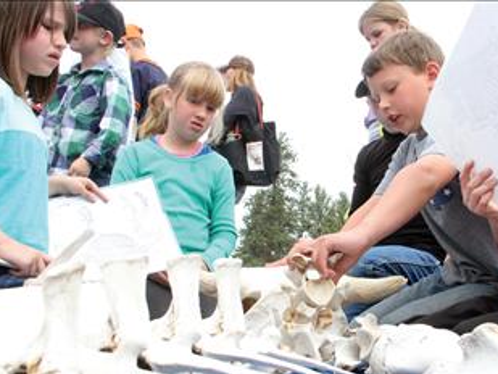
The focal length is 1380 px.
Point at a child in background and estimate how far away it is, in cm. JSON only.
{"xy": [186, 166], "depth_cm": 350.7}
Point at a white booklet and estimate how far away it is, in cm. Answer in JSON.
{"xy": [115, 226], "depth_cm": 283.4}
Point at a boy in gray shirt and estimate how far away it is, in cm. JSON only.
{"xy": [416, 192], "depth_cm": 271.3}
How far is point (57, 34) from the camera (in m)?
2.545
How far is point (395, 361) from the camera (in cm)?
239.7
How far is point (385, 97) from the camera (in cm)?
291.7
